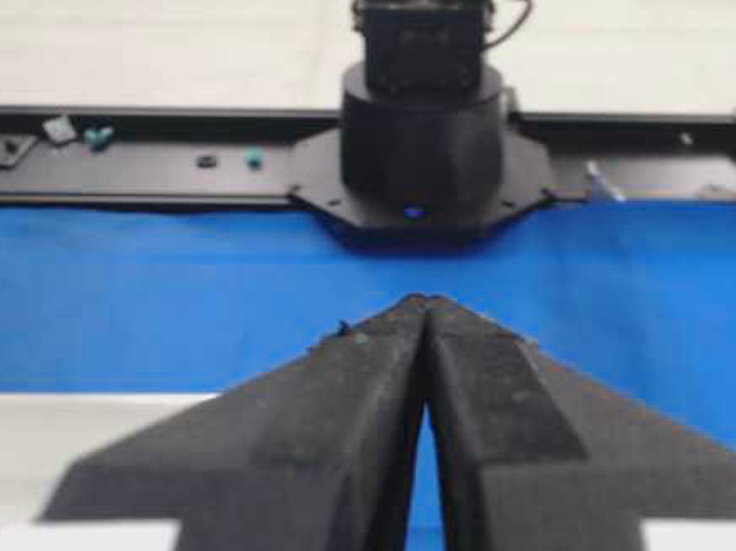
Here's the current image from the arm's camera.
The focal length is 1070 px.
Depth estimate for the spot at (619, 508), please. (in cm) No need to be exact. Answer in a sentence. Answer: Along the camera's viewing axis, the spot at (619, 508) is 9 cm out.
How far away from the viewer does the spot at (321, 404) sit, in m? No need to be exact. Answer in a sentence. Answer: The camera is separated from the spot at (321, 404) by 0.11 m.
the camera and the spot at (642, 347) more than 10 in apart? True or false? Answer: true
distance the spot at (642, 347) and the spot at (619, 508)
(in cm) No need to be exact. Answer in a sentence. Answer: The straight-line distance between the spot at (642, 347) and the spot at (619, 508) is 56 cm.
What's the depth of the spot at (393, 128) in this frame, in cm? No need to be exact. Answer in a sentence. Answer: The depth of the spot at (393, 128) is 69 cm.
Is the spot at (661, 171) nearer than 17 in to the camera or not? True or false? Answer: false
